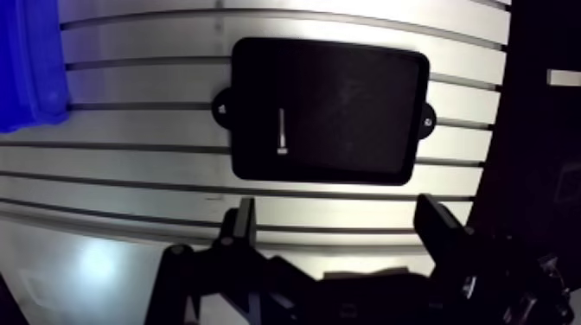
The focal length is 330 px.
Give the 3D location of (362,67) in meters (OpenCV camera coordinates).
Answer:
(0.086, -0.100, 0.321)

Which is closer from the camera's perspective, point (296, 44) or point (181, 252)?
point (181, 252)

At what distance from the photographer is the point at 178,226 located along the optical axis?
41.0cm

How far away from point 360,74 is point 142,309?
46.0 centimetres

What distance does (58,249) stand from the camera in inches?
16.48

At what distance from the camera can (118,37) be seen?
313 millimetres

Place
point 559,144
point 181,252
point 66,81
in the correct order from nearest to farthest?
point 181,252 < point 66,81 < point 559,144

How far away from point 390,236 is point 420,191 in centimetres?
7.3

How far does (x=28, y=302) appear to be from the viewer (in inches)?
19.09

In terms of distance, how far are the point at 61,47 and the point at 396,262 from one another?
0.504 m

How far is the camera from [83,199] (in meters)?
0.396

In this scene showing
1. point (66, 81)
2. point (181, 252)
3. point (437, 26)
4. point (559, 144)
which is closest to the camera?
point (181, 252)

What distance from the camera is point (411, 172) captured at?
0.350 m

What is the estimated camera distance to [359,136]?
350 mm

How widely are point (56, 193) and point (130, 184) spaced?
0.129 m

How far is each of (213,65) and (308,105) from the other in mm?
106

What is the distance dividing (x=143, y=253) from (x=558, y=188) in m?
2.113

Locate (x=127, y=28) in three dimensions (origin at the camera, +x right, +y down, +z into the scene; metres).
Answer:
(-0.162, -0.148, 0.309)

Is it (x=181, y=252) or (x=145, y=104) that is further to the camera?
(x=145, y=104)

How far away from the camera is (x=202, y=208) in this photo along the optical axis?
39.5cm

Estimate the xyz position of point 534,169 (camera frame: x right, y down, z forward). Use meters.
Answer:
(1.381, 0.021, 1.392)

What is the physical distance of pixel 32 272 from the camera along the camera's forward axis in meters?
0.447
